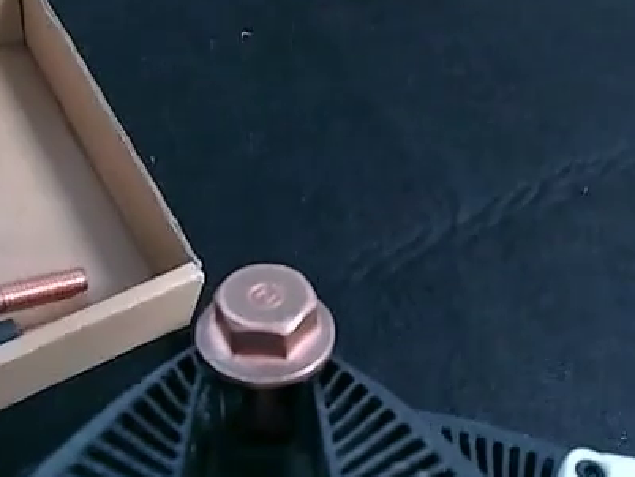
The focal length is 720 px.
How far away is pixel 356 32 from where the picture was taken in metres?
0.352

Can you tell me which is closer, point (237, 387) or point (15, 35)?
point (237, 387)

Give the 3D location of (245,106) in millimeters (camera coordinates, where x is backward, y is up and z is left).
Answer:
(-308, 56, 31)

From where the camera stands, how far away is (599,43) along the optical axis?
41.1 centimetres

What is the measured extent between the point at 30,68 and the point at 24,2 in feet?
0.081

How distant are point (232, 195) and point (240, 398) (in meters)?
0.174

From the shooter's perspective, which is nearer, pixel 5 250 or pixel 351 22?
pixel 5 250

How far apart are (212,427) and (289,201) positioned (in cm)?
18.1

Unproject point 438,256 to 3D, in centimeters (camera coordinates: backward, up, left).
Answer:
(-30.0, -0.8, -5.1)

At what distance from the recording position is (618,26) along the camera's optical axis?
42.6 cm

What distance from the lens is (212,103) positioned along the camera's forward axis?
0.993ft

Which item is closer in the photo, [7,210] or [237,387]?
[237,387]

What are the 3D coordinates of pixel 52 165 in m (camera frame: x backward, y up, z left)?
(-0.258, 0.026, 0.094)

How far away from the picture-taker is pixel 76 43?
29.5 centimetres

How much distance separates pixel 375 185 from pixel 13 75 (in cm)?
14.8

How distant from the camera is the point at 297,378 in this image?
0.112m

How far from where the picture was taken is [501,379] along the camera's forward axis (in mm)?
278

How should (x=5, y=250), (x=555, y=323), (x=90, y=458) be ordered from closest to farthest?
(x=90, y=458), (x=5, y=250), (x=555, y=323)

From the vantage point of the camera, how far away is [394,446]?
98mm

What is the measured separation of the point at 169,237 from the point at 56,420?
0.066 m

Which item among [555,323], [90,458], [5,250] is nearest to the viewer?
[90,458]

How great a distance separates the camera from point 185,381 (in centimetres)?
11.2

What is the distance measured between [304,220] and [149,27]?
11.0 cm
